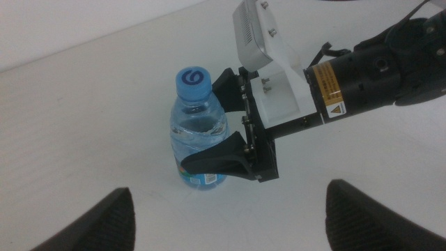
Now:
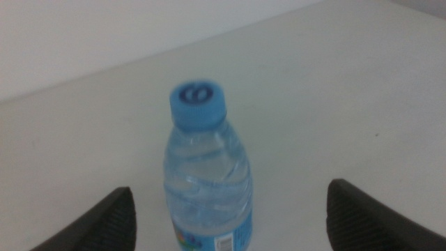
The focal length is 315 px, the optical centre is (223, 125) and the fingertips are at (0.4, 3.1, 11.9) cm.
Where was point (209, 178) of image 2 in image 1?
[200, 131]
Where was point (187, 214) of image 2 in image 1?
[186, 153]
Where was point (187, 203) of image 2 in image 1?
[186, 145]
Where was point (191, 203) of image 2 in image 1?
[189, 145]
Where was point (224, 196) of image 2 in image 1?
[210, 141]
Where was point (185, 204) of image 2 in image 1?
[185, 146]
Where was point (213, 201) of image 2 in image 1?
[203, 144]
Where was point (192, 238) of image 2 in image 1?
[189, 169]
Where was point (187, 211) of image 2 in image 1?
[186, 151]
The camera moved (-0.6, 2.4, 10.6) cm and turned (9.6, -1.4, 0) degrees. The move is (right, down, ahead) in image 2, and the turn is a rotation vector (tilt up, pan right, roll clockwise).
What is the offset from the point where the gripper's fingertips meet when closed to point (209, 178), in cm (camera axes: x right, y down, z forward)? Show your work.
Same point in image 1: (200, 131)
Lens distortion: small
Without the rotation = (200, 131) rotated by (-9.6, 1.4, 0) degrees = (207, 184)
Parallax in y = 184 - 178 = 6 px, too small to triangulate
Depth ~ 28.9 cm
Right of the camera = (x - centre x) * depth / focal length = (209 - 223) * 28.9 / 315 = -1.3 cm
Down from the camera = (y - centre y) * depth / focal length = (178 - 125) * 28.9 / 315 = 4.9 cm
Offset = (right, down, depth) - fingertips = (-1.3, 4.9, 28.9) - (0.4, 3.1, 11.9) = (-1.7, 1.8, 17.0) cm
If I closed now, would that point be between the fingertips? no
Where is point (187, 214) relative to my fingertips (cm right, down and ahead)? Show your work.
Same point in image 1: (186, 153)
Lens distortion: small
Without the rotation = (186, 153) rotated by (-9.6, 1.4, 0) degrees = (193, 207)
Parallax in y = 207 - 214 = -7 px, too small to triangulate
Depth ~ 22.4 cm
Right of the camera = (x - centre x) * depth / focal length = (187 - 223) * 22.4 / 315 = -2.6 cm
Down from the camera = (y - centre y) * depth / focal length = (214 - 125) * 22.4 / 315 = 6.3 cm
Offset = (right, down, depth) - fingertips = (-2.6, 6.3, 22.4) - (0.4, 3.1, 11.9) = (-3.0, 3.2, 10.5) cm
If I closed now, would that point be between the fingertips? no
